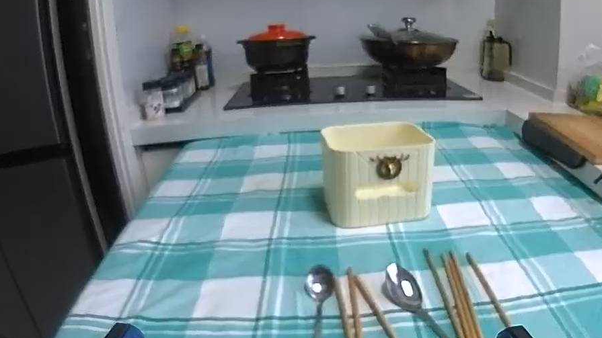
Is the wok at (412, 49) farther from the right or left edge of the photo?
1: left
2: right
1
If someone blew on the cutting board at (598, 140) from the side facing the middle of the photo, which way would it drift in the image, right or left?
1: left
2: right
2
